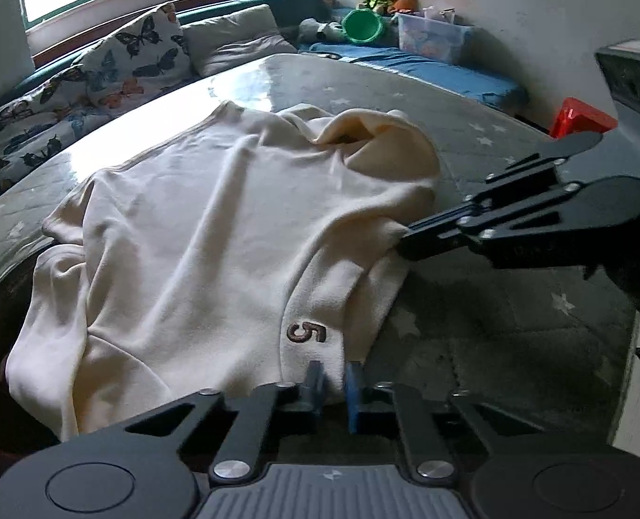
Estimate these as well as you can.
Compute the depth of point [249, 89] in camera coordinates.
19.2 in.
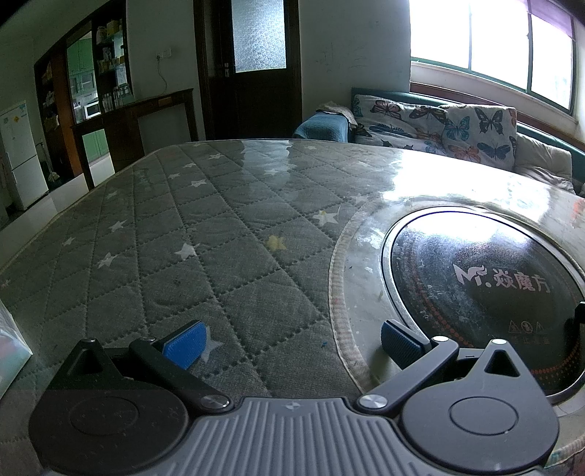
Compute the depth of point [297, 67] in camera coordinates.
63.1 in.
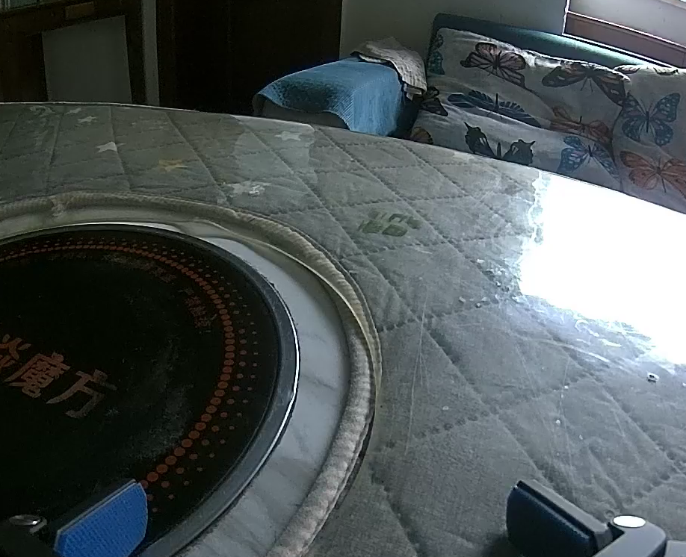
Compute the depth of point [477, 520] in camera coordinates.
5.7 in.
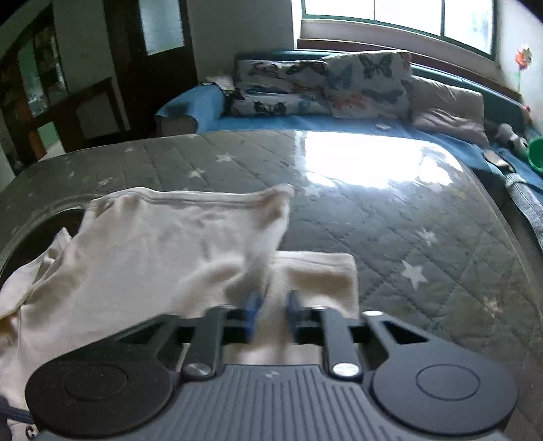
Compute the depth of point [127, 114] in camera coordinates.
76.3 in.
